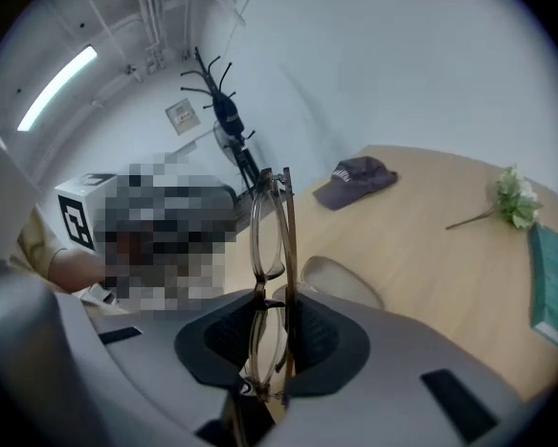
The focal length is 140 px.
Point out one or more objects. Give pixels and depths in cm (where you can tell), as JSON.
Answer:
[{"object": "glasses", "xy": [274, 239]}, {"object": "case", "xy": [343, 281], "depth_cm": 27.7}]

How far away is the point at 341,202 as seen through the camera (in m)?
0.452

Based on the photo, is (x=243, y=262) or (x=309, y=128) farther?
(x=309, y=128)

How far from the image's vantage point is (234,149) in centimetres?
104.2

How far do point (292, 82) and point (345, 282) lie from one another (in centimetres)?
144.6

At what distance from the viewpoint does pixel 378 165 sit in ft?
1.530

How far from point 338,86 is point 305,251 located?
104.5cm

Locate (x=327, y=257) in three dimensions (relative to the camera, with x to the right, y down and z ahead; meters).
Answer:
(0.124, 0.085, 0.356)

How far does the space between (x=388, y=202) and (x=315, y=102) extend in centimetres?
101.3

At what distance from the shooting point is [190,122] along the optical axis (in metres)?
2.212

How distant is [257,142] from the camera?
2263 mm

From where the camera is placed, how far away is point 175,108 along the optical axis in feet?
6.511

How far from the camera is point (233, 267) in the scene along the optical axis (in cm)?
43.9

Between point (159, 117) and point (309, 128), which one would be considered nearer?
point (309, 128)

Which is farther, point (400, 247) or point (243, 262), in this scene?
point (243, 262)

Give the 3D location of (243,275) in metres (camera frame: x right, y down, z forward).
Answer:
(-0.100, 0.149, 0.398)

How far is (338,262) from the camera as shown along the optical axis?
332mm

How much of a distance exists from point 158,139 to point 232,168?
1664 mm
